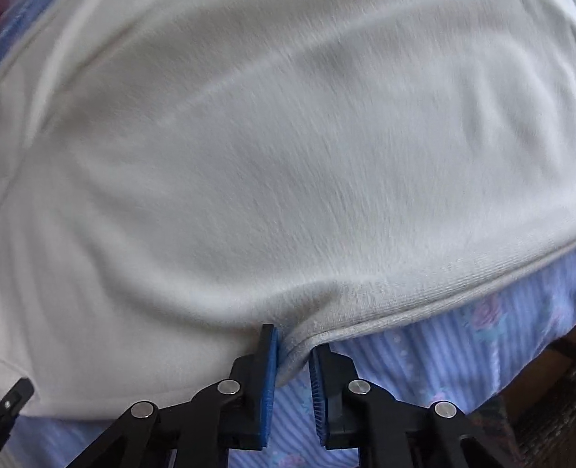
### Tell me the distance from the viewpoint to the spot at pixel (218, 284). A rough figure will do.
around 0.12 m

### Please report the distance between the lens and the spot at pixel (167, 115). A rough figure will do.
around 0.12 m

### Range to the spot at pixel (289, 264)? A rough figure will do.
around 0.11 m

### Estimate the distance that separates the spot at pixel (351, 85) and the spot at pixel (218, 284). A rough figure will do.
around 0.10 m

